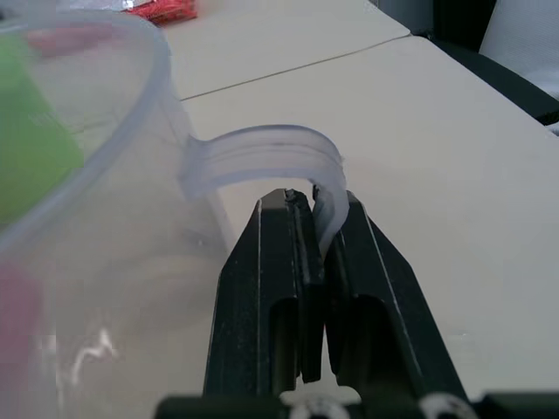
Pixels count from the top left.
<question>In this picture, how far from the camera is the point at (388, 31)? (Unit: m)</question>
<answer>I'd estimate 0.290m.</answer>
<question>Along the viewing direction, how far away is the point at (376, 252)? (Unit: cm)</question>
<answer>Its depth is about 6.3cm.</answer>
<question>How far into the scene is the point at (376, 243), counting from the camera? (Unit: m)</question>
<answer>Roughly 0.065m from the viewpoint.</answer>
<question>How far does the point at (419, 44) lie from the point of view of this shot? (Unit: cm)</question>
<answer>27.9cm or so.</answer>
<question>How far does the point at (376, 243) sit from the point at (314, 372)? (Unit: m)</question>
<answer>It's about 0.030m.</answer>
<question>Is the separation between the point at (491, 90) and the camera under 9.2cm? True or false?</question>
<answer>false</answer>
